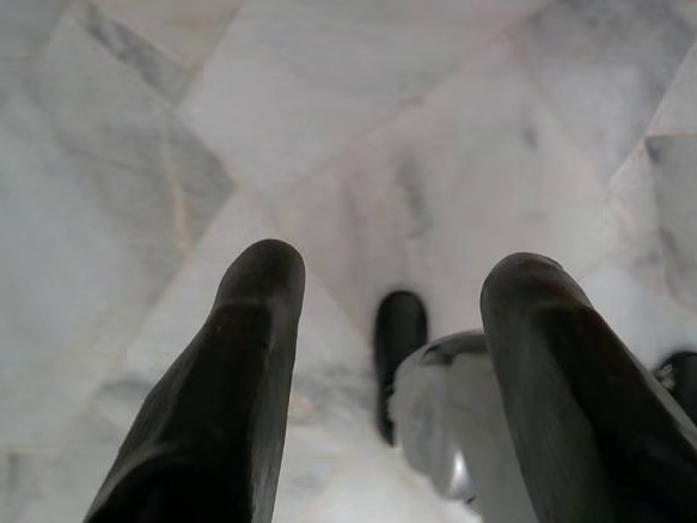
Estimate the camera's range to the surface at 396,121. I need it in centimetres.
63 cm
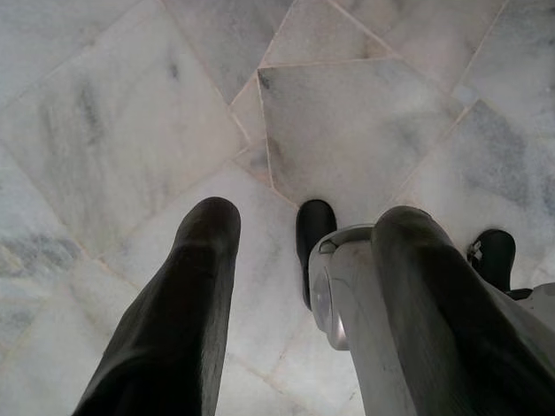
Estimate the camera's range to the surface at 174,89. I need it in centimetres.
63 cm
